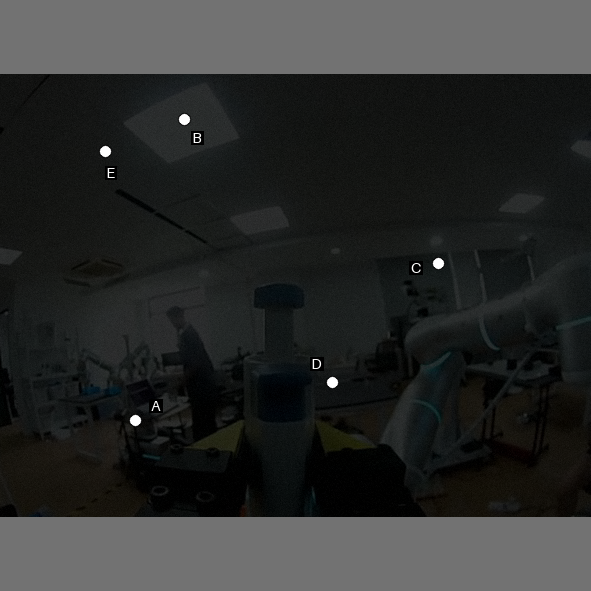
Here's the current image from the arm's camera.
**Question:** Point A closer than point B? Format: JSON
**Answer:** {"value": false}

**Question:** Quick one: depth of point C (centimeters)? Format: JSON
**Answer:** {"value_cm": 516}

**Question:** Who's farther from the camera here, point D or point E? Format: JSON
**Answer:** {"value": "point D"}

